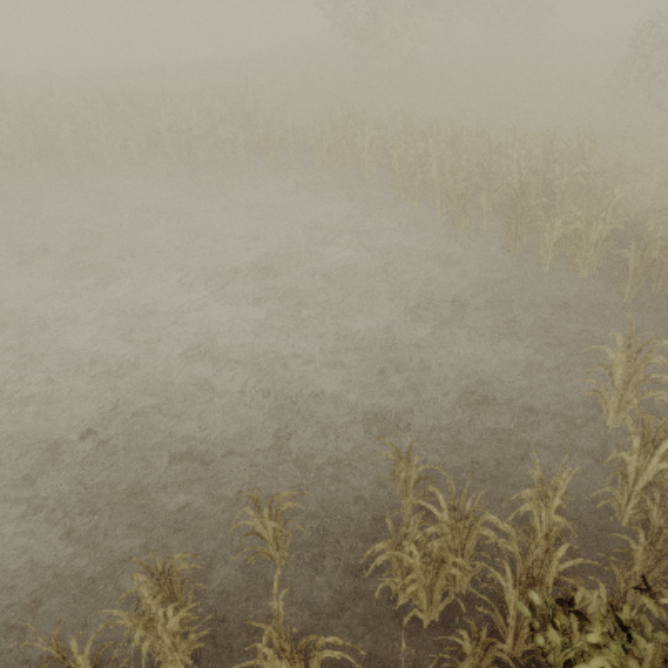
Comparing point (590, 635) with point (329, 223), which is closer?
point (590, 635)

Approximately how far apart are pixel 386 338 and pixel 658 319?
16.6 feet

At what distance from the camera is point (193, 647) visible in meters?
5.50

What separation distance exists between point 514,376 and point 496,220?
5755mm

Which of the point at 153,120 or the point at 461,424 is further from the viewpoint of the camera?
the point at 153,120

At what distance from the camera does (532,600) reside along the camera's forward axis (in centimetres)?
371

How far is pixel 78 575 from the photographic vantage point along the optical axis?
268 inches

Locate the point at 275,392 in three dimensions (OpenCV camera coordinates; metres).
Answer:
(-0.90, 0.95, 8.91)

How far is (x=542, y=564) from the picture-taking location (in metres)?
4.72

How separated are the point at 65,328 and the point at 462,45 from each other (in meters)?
26.0

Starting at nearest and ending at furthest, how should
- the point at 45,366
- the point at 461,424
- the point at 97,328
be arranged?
the point at 461,424 < the point at 45,366 < the point at 97,328

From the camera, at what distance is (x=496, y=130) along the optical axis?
17174 millimetres

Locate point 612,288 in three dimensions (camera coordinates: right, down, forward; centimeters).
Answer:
(563, -93, 1003)

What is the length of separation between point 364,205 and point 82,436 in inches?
349

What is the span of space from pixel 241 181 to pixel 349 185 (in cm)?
334

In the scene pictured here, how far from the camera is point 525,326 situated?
9.44 meters

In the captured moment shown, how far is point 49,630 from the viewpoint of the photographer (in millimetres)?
6334

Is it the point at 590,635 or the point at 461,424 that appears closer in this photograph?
the point at 590,635

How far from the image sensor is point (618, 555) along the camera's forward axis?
5868 mm

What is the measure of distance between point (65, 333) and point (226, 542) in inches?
245

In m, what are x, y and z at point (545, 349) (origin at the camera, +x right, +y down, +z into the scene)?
(3.73, 0.27, 8.87)

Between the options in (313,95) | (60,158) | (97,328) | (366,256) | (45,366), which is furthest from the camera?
(313,95)

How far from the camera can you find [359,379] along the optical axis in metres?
8.90
